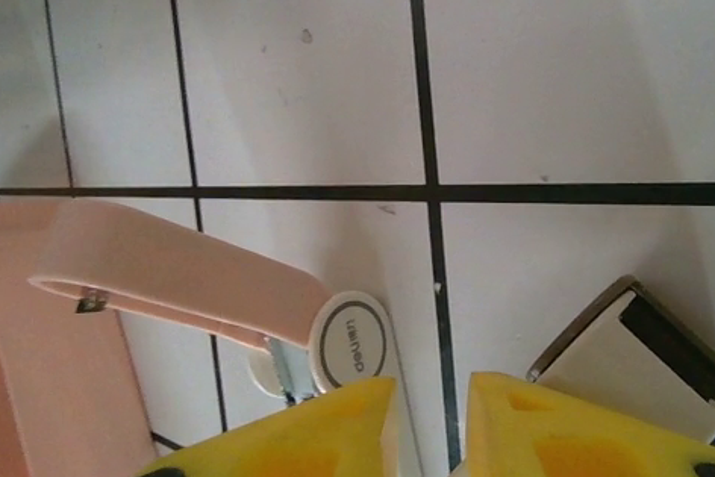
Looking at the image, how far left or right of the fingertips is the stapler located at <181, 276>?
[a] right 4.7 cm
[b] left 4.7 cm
b
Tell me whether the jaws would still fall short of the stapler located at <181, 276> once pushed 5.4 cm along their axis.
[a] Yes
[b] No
b
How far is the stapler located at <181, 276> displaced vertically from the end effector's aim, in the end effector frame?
Up 0.7 cm.
